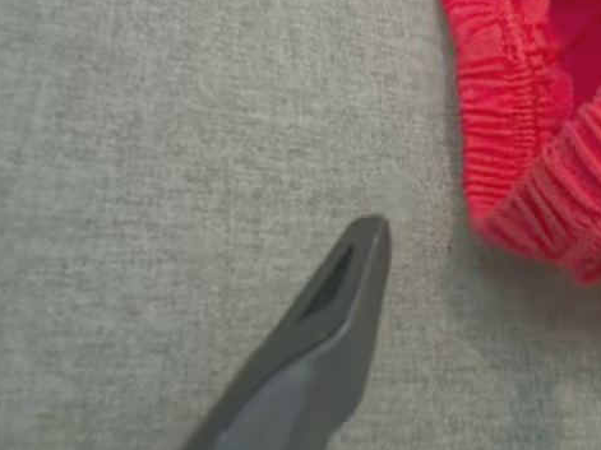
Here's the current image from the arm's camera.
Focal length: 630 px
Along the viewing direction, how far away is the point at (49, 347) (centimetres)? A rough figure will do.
11cm.
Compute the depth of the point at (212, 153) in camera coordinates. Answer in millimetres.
125mm.
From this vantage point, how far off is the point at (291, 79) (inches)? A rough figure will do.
5in.
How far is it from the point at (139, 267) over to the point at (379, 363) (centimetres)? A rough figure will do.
4cm.
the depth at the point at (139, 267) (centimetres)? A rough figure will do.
11cm.
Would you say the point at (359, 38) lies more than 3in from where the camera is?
Yes.
